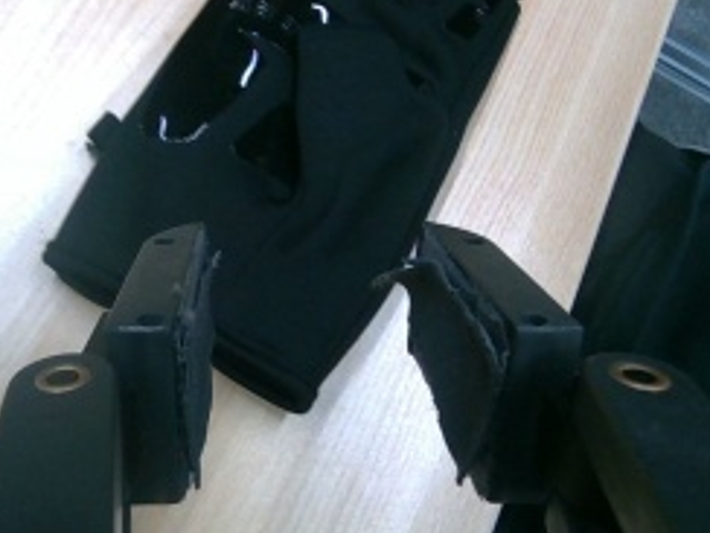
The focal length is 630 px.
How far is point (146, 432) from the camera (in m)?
0.082
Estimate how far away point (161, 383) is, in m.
0.081
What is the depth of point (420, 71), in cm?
20.7
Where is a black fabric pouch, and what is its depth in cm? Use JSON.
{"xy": [289, 132], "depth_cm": 19.1}
